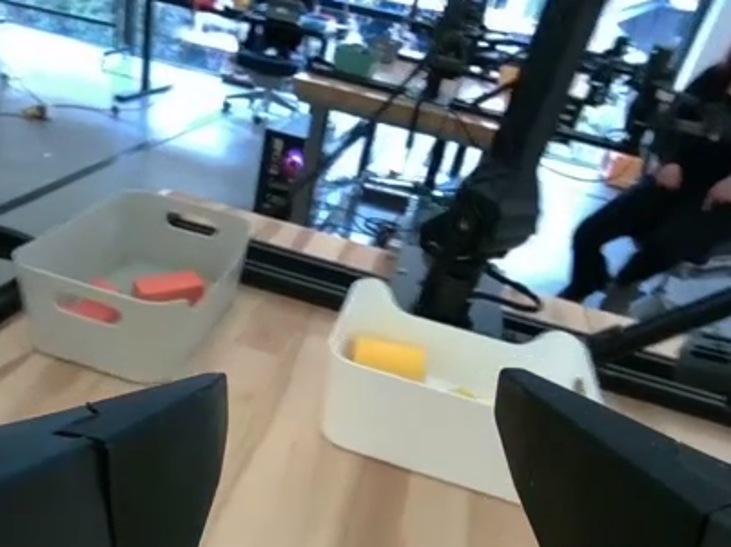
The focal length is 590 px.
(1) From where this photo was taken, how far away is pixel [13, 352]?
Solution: ~450 millimetres
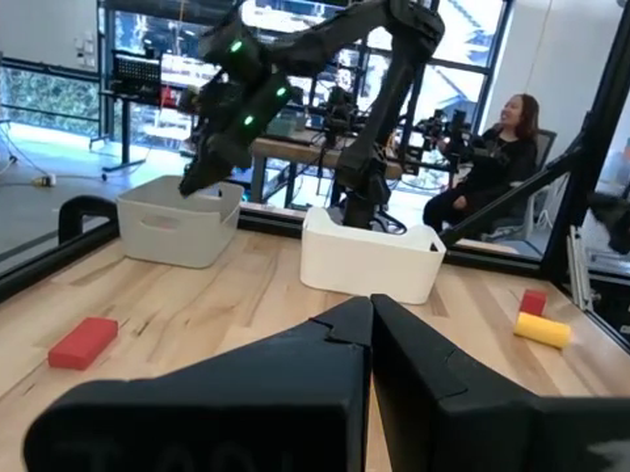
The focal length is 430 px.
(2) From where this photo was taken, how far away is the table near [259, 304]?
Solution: ~526 millimetres
